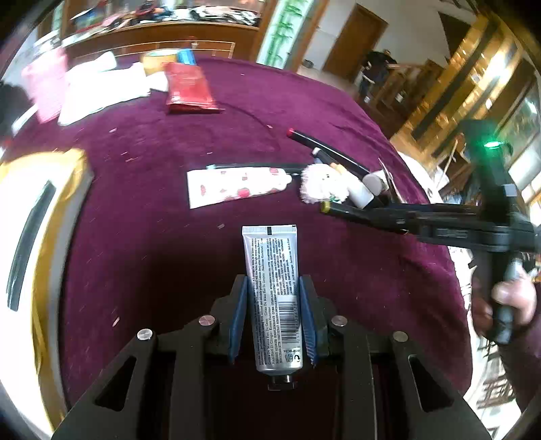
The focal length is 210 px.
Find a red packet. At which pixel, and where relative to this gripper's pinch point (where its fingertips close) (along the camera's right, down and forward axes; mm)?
(189,88), offset (-126, -252, 120)

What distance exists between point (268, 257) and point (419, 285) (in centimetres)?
23.2

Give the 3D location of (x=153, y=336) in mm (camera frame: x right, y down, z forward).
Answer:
(-48, 44, 66)

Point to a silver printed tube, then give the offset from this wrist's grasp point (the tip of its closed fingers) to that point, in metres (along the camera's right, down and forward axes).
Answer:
(272, 271), offset (0.001, -0.010, -0.010)

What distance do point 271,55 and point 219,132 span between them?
3.815 ft

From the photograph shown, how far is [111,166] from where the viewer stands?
17.5 centimetres

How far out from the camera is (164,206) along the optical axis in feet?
0.575

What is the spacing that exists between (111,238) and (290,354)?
16.8 centimetres

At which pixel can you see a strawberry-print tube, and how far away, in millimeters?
[237,186], 196 millimeters

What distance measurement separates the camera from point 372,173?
265 millimetres

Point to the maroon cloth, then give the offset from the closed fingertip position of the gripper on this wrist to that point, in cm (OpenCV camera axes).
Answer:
(152, 257), offset (-9.7, -1.1, 1.9)

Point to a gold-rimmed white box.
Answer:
(41, 237)

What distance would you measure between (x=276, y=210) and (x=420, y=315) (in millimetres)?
227

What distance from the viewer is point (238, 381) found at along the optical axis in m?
0.122

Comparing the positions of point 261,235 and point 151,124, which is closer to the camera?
point 261,235

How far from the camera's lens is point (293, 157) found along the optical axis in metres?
0.270

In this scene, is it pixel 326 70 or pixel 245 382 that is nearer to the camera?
pixel 245 382

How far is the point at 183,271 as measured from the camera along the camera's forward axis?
15.3cm

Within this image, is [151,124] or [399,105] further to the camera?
[399,105]

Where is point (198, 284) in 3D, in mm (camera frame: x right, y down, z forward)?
(-57, 44, 152)

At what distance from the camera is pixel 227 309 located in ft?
0.295

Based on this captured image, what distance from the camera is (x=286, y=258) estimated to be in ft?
0.408
